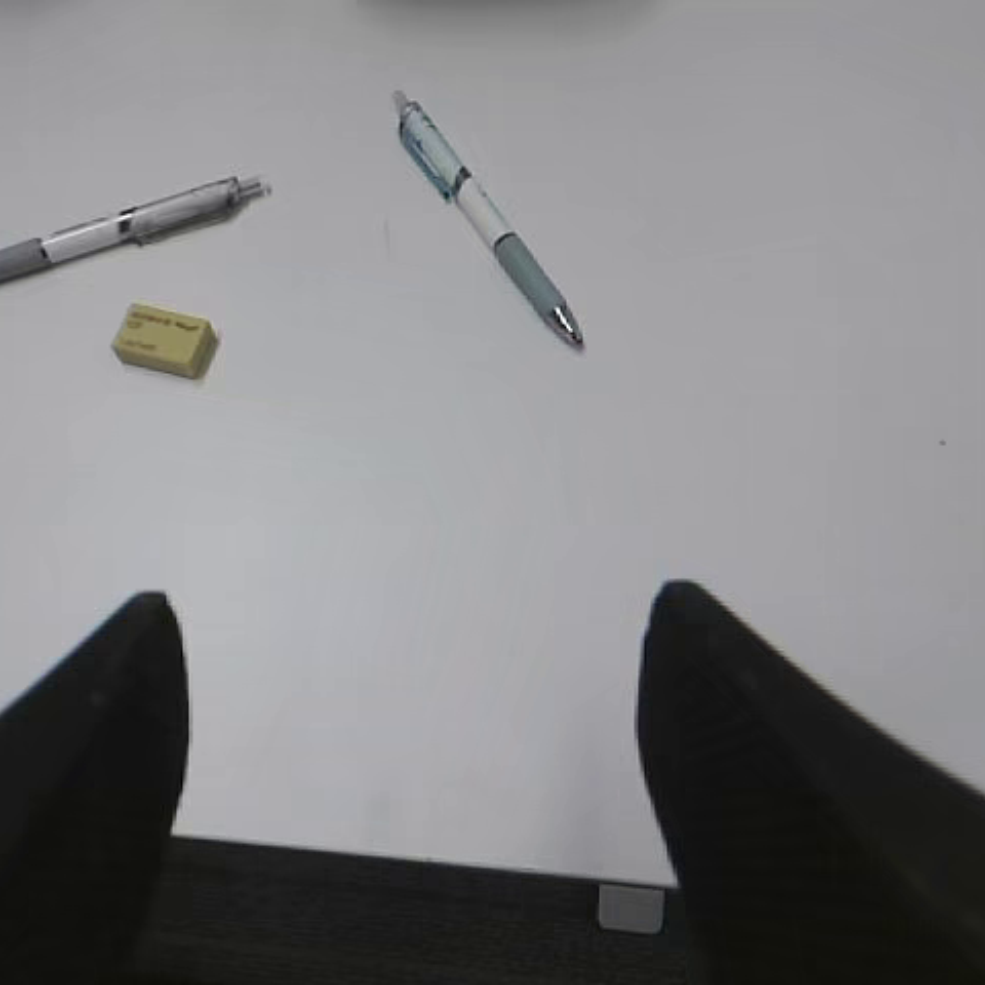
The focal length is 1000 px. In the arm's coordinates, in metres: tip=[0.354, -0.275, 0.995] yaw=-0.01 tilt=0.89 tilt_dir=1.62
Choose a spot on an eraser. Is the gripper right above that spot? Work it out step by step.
Eraser: at (167, 339)
Going straight down, the gripper lands at: (453, 846)
Error right in the picture: about -0.104 m
Error up in the picture: about 0.180 m
Picture right, in the arm's axes = (cos(yaw), sin(yaw)) = (cos(-0.01), sin(-0.01)) = (1.000, -0.010)
Picture up, in the arm's axes = (-sin(yaw), cos(yaw)) = (0.010, 1.000)
Move = error right * picture right + error up * picture up = -0.104 * (1.000, -0.010) + 0.180 * (0.010, 1.000) = (-0.102, 0.181) m
New position = tip + move = (0.354, -0.275) + (-0.102, 0.181) = (0.252, -0.094) m
Length of the move = sqrt((-0.102)^2 + 0.181^2) = 0.208 m
Lined up (within 0.02 m)? 0.208 >= 0.02, so no
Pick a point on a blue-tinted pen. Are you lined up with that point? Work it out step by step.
Blue-tinted pen: at (489, 216)
Going straight down, the gripper lands at: (453, 846)
Error right in the picture: about 0.021 m
Error up in the picture: about 0.236 m
Picture right, in the arm's axes = (cos(yaw), sin(yaw)) = (cos(-0.01), sin(-0.01)) = (1.000, -0.010)
Picture up, in the arm's axes = (-sin(yaw), cos(yaw)) = (0.010, 1.000)
Move = error right * picture right + error up * picture up = 0.021 * (1.000, -0.010) + 0.236 * (0.010, 1.000) = (0.023, 0.236) m
New position = tip + move = (0.354, -0.275) + (0.023, 0.236) = (0.377, -0.039) m
Length of the move = sqrt(0.023^2 + 0.236^2) = 0.237 m
Lined up (within 0.02 m)? 0.237 >= 0.02, so no
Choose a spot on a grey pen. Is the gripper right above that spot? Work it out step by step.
Grey pen: at (93, 232)
Going straight down, the gripper lands at: (453, 846)
Error right in the picture: about -0.139 m
Error up in the picture: about 0.233 m
Picture right, in the arm's axes = (cos(yaw), sin(yaw)) = (cos(-0.01), sin(-0.01)) = (1.000, -0.010)
Picture up, in the arm's axes = (-sin(yaw), cos(yaw)) = (0.010, 1.000)
Move = error right * picture right + error up * picture up = -0.139 * (1.000, -0.010) + 0.233 * (0.010, 1.000) = (-0.137, 0.234) m
New position = tip + move = (0.354, -0.275) + (-0.137, 0.234) = (0.217, -0.041) m
Length of the move = sqrt((-0.137)^2 + 0.234^2) = 0.271 m
Lined up (within 0.02 m)? 0.271 >= 0.02, so no
